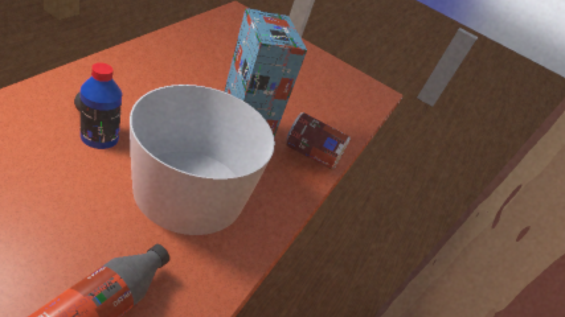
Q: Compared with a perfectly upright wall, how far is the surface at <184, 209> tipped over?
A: 6°
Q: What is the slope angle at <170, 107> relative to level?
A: 85°
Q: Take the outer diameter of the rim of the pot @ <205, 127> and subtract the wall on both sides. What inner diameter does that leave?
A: 20.5 centimeters
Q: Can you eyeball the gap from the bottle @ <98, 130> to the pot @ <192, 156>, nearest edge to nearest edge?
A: 5.4 centimeters
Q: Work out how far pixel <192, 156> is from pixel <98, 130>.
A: 15.8 centimeters
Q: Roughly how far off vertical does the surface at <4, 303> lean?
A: 90°
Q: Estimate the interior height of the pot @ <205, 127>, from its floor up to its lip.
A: 13.0 centimeters
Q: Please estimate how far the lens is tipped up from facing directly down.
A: 52°
